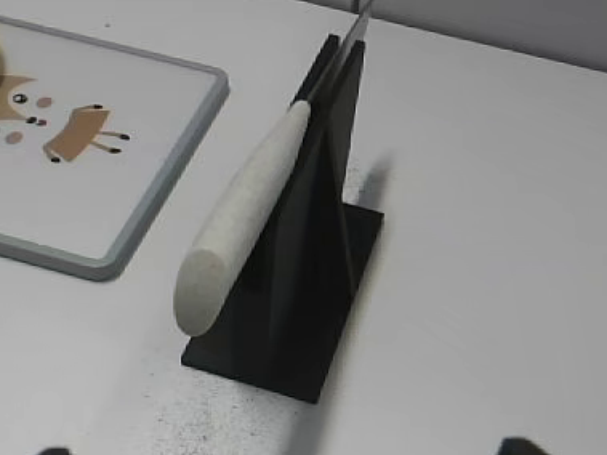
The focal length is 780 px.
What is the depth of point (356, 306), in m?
0.459
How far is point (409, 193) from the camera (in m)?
0.524
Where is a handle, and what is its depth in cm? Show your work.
Position in the image: (249, 221)
Edges: (217, 202), (264, 227)
Size in the image = sqrt((264 - 217)**2 + (227 - 202)**2) = 53 px
Actual size ~ 2.0 cm
Distance = focal length * actual size / size in the image = 780 * 2.0 / 53 = 29.4 cm
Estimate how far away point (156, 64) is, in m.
0.587
